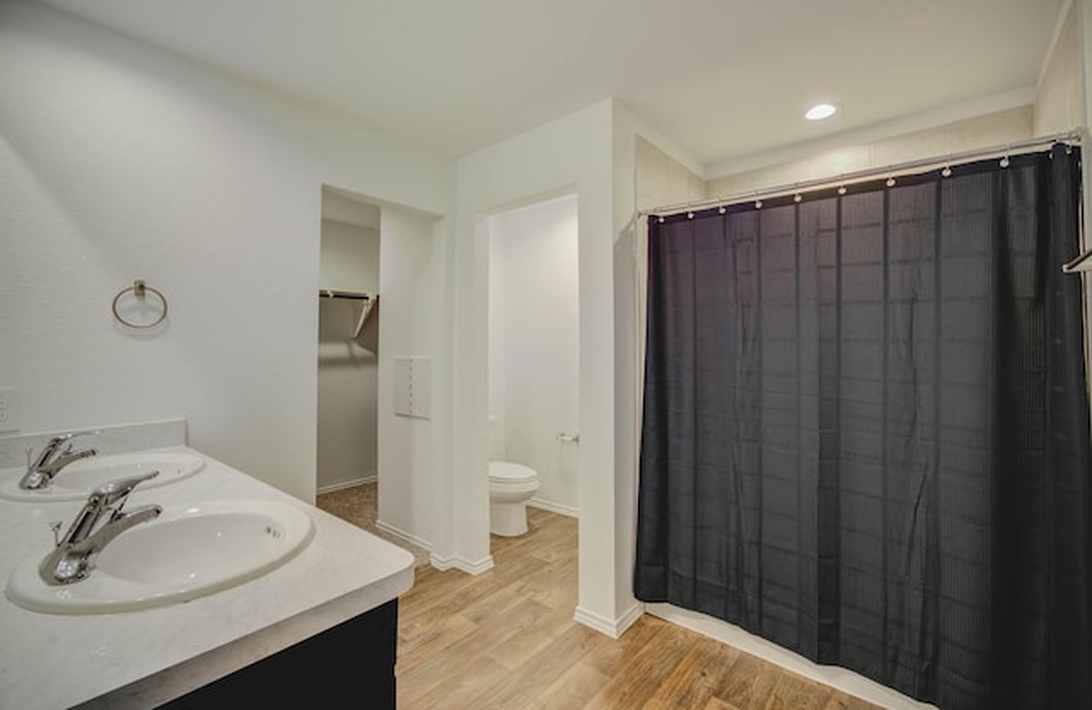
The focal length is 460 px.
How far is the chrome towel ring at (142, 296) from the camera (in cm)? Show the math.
Edges: (110, 305), (169, 306)
Real span: about 21.5 cm
Apparent span = sqrt((169 - 110)^2 + (306 - 305)^2) = 59 px
Distance from the camera = focal length * real span / apparent span = 460 * 21.5 / 59 = 167.6 cm
